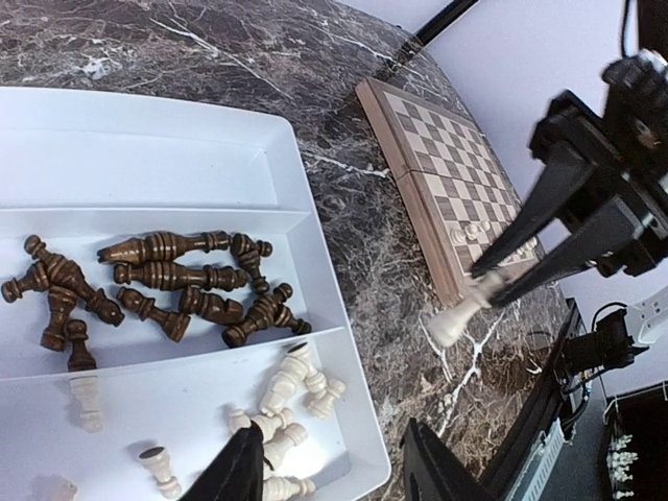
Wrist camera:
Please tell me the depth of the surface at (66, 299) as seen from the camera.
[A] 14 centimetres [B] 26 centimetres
[A] 14 centimetres
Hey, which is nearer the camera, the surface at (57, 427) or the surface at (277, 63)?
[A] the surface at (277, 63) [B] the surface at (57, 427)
[B] the surface at (57, 427)
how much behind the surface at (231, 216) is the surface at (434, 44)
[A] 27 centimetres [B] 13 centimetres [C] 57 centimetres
[C] 57 centimetres
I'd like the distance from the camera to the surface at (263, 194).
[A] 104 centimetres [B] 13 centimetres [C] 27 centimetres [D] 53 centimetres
[C] 27 centimetres
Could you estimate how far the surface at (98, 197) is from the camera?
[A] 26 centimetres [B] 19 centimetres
[B] 19 centimetres
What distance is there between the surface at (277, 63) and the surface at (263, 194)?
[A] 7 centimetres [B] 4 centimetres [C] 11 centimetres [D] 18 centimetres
[D] 18 centimetres
